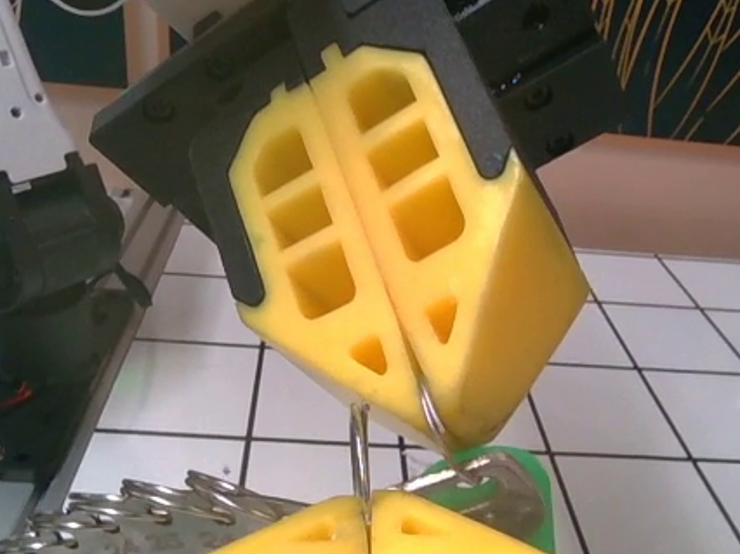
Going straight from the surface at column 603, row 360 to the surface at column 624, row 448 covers 103 millimeters.
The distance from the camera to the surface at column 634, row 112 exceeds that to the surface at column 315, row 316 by 616 millimeters.
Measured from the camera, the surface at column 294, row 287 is 108 millimeters away.
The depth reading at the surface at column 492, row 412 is 98 millimeters.
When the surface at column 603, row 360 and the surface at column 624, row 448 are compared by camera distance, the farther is the surface at column 603, row 360.
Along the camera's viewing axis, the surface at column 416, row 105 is 106 millimeters out.
